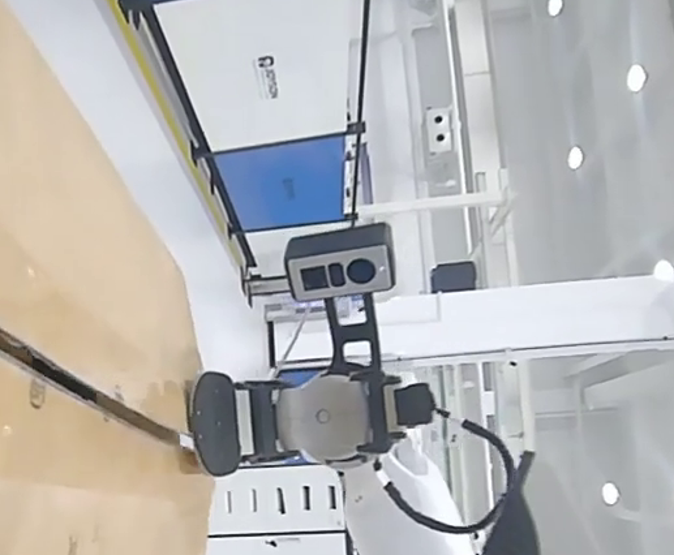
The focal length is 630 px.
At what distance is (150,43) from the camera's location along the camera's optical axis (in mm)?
3140

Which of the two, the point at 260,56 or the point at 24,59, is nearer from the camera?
the point at 24,59

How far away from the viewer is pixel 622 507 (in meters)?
5.760

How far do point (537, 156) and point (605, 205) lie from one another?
83.2cm

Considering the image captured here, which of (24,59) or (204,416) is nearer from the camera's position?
(24,59)

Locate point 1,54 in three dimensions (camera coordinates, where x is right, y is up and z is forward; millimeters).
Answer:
(-100, 68, 188)

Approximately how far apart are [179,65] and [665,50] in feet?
12.989

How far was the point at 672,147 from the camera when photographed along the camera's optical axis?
541.3 cm

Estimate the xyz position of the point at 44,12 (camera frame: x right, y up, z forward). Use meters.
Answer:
(-0.934, 0.857, 2.070)

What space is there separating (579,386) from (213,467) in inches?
253.55

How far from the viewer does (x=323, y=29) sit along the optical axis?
317.5cm

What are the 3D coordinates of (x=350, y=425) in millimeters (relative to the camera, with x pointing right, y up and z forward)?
(9, -86, 366)

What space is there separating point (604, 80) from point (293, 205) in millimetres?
3139

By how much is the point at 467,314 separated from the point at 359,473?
468.1 centimetres

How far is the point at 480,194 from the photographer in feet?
21.146

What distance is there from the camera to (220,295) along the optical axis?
170.40 inches

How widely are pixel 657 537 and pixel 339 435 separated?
608.8 cm

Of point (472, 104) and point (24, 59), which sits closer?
point (24, 59)

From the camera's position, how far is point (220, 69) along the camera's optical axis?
3310 millimetres

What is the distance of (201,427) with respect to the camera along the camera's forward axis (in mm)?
325

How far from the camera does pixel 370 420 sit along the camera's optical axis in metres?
0.360

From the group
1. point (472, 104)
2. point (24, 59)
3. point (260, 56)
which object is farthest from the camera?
point (472, 104)

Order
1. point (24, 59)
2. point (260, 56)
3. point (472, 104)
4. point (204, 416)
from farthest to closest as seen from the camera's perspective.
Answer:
point (472, 104), point (260, 56), point (204, 416), point (24, 59)
